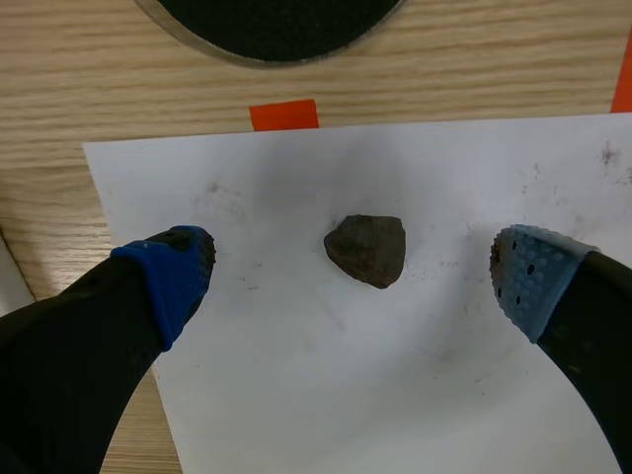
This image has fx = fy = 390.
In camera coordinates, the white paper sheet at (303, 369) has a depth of 6 in.
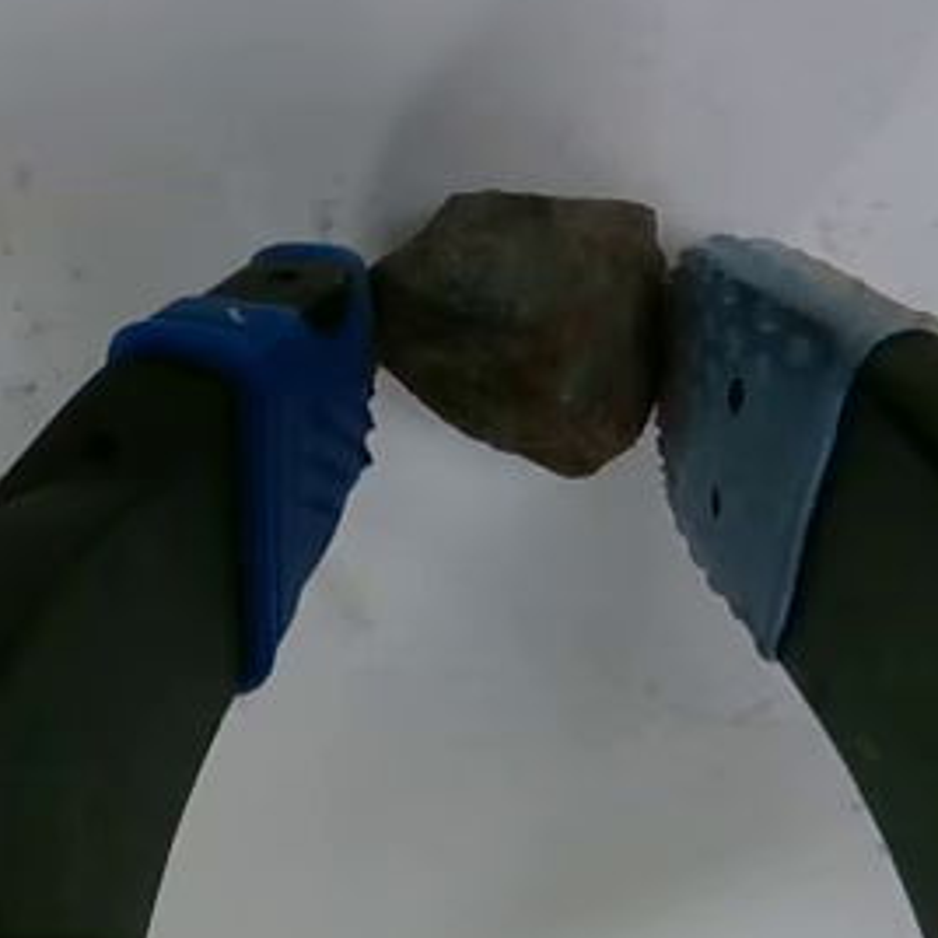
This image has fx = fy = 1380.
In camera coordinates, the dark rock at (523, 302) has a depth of 5 in.
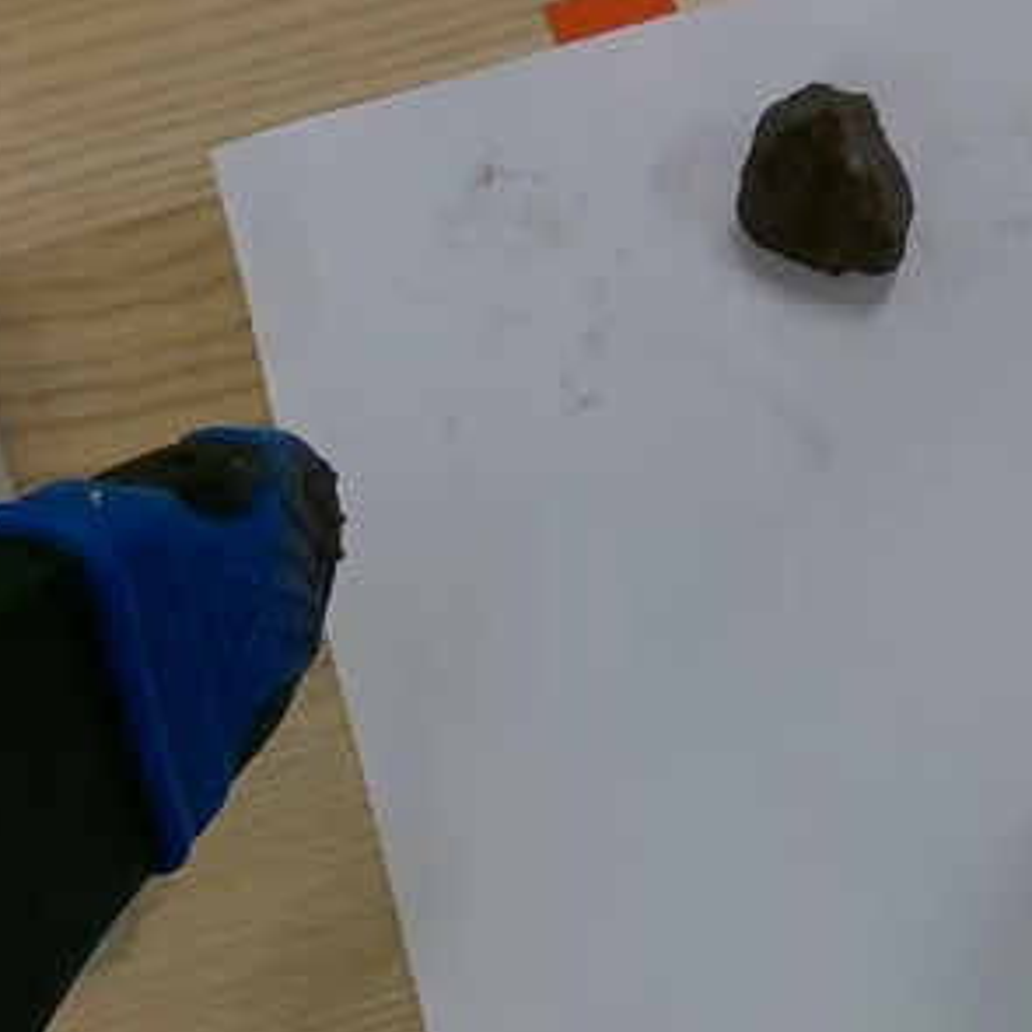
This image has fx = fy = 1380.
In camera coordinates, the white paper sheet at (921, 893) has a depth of 8 in.
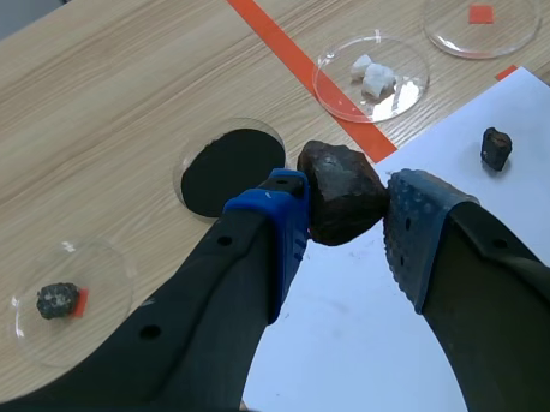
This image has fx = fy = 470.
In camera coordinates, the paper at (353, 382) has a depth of 11 in.
